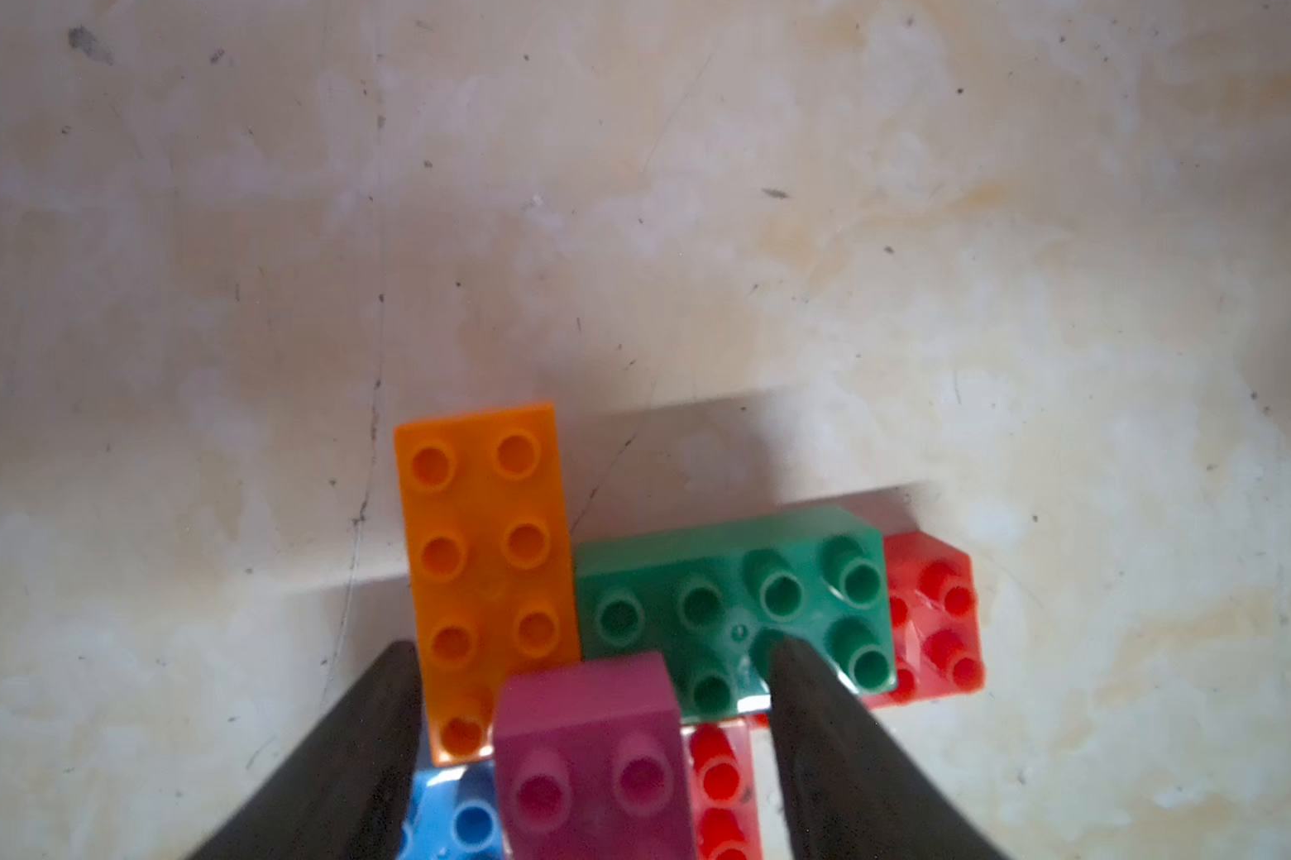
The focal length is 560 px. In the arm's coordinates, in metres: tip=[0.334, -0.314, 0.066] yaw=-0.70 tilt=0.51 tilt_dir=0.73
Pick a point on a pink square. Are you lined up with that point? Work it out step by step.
Pink square: pixel (590, 761)
Where the gripper would land: (591, 673)
Error right in the image ≈ 0.000 m
Error up in the image ≈ -0.009 m
Image right, in the arm's axes = (cos(yaw), sin(yaw)) = (cos(-0.70), sin(-0.70)) = (0.765, -0.644)
Image up, in the arm's axes = (-sin(yaw), cos(yaw)) = (0.644, 0.765)
Move = error right · image right + error up · image up = 0.000 · (0.765, -0.644) + (-0.009) · (0.644, 0.765) = (-0.006, -0.007) m
New position = tip + move = (0.334, -0.314) + (-0.006, -0.007) = (0.328, -0.321) m
Length of the move = √((-0.006)² + (-0.007)²) = 0.009 m
Lined up (within 0.02 m)? 0.009 < 0.02, so yes
